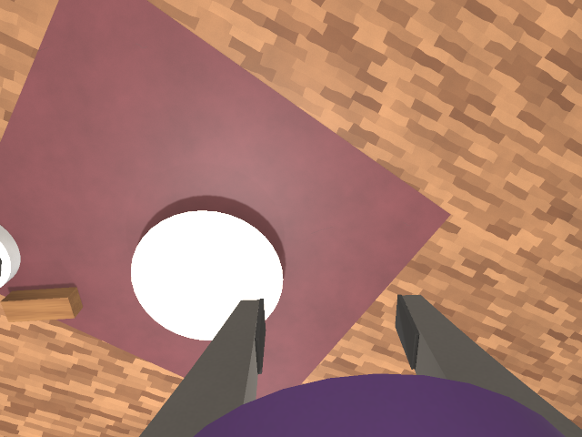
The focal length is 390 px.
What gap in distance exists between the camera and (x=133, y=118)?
38.5cm

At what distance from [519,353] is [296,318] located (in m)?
0.305

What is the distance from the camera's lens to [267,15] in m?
0.355

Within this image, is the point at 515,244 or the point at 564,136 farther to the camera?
the point at 515,244

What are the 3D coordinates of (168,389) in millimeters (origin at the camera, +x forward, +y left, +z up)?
(522, 162, -226)

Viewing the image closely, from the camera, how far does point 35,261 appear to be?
442 mm

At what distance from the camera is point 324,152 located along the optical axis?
40.5 centimetres

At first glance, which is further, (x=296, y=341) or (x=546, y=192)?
(x=296, y=341)

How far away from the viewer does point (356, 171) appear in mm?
414

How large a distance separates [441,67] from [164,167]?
11.49 inches

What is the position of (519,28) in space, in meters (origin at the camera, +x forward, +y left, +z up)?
(0.366, -0.214, 0.177)

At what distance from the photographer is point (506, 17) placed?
362 mm

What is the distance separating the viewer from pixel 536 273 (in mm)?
472

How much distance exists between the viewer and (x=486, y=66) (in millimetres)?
378

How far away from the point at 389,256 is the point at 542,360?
27.8cm

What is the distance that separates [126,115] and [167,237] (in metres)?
0.129

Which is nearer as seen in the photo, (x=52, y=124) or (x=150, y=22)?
(x=150, y=22)
